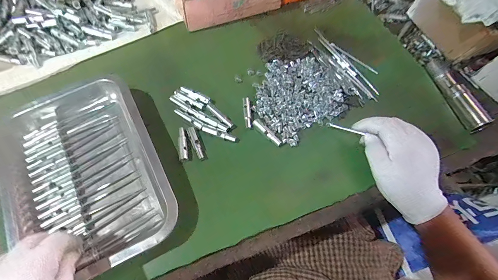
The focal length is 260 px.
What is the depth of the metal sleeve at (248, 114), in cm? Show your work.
Edge pixels: (247, 97), (248, 128)
True span: about 4.7 cm
Span in the image = sqrt((248 - 247)^2 + (128 - 97)^2) = 31 px
Depth = focal length * true span / span in the image = 260 * 4.7 / 31 = 39.4 cm
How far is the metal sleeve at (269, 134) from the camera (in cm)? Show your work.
Edge pixels: (253, 120), (282, 145)
True span: about 5.4 cm
Span in the image = sqrt((282 - 253)^2 + (145 - 120)^2) = 38 px
Depth = focal length * true span / span in the image = 260 * 5.4 / 38 = 36.9 cm
